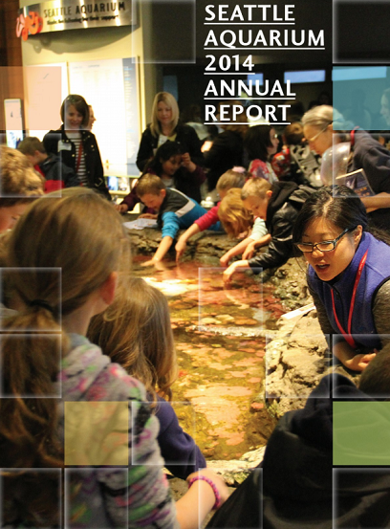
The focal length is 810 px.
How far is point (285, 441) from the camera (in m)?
1.47
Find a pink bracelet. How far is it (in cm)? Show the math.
Location: (211, 485)
Edge pixels: (196, 475), (220, 504)
Size in the image = √((220 - 196)² + (504 - 475)²) = 38 px
Actual size ≈ 7.0 cm
Depth = focal length · actual size / size in the image = 810 · 7.0 / 38 = 149.2 cm
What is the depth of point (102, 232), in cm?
142.5
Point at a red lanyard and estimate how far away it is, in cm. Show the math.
Location: (352, 304)
Edge pixels: (346, 341), (367, 250)
Size in the image = √((367 - 346)² + (341 - 250)²) = 93 px
Actual size ≈ 23.1 cm
Depth = focal length · actual size / size in the image = 810 · 23.1 / 93 = 201.2 cm
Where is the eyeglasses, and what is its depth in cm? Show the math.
Location: (321, 244)
Edge pixels: (298, 249), (355, 229)
Size in the image = √((355 - 298)² + (249 - 229)²) = 60 px
Actual size ≈ 14.6 cm
Depth = focal length · actual size / size in the image = 810 · 14.6 / 60 = 197.1 cm
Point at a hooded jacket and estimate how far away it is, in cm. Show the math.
Location: (145, 459)
Edge pixels: (82, 337), (138, 526)
Size in the image = √((138 - 82)² + (526 - 337)²) = 197 px
Actual size ≈ 34.6 cm
Depth = focal length · actual size / size in the image = 810 · 34.6 / 197 = 142.3 cm
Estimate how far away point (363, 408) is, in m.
1.49
